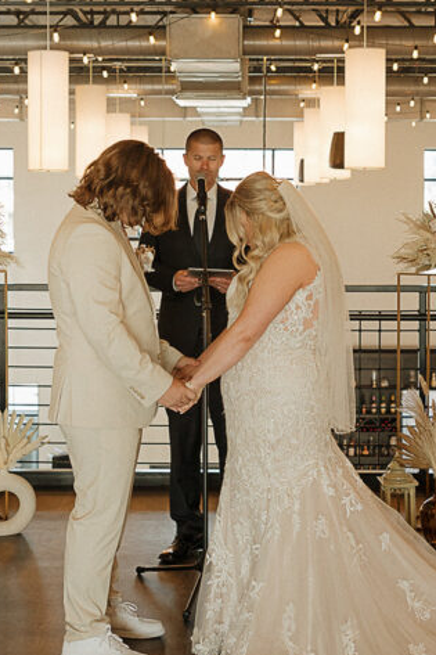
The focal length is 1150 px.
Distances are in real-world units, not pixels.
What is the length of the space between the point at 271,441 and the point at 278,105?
1684cm

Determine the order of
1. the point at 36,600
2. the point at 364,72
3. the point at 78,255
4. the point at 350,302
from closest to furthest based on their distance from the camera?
1. the point at 78,255
2. the point at 36,600
3. the point at 364,72
4. the point at 350,302

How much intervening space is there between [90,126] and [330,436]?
29.9 feet

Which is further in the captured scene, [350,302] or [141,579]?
[350,302]

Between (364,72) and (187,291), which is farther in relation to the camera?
(364,72)

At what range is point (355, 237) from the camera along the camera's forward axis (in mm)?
22943

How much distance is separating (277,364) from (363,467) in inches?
123

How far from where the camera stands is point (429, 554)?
14.0ft

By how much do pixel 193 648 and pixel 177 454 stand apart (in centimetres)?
131

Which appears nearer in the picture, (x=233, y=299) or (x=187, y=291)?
(x=233, y=299)

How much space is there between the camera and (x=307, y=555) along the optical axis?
4.01 m

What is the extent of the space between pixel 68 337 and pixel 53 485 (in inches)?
127

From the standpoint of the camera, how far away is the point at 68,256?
3946 mm

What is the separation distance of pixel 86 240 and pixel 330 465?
3.83 ft

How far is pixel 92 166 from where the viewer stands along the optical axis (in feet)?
13.2

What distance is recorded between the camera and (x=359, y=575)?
399cm

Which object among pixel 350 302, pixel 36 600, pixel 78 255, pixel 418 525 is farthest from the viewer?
pixel 350 302

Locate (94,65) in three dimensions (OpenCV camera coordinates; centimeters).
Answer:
(-193, -409, 1774)

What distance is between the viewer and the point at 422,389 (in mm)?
6388

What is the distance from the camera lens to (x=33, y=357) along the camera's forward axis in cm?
2069

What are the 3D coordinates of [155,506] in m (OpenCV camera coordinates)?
(-0.36, 1.01, 6.68)

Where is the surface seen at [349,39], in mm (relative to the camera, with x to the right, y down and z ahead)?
(1631, -3561, 14081)

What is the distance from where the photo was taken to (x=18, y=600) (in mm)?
5042
